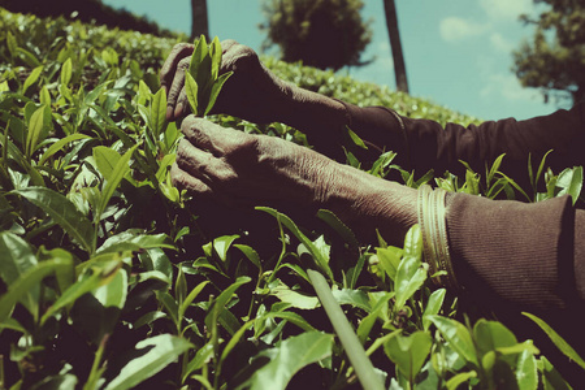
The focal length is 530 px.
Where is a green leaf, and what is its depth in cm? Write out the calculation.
Position in the image: (61, 213)
Edge pixels: (30, 187), (92, 241)
Size in pixels = √((92 - 30)² + (241 - 187)²) = 82 px
Real size ≈ 4.6 cm
Distance from the camera = focal length × real size / size in pixels = 530 × 4.6 / 82 = 29.7 cm
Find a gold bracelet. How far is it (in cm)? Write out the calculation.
Position in the image: (436, 235)
Edge pixels: (427, 185), (443, 285)
Size in pixels = √((443 - 427)² + (285 - 185)²) = 101 px
Real size ≈ 6.8 cm
Distance from the camera = focal length × real size / size in pixels = 530 × 6.8 / 101 = 35.7 cm
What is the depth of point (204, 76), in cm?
41.0
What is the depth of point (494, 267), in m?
0.347
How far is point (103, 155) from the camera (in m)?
0.335
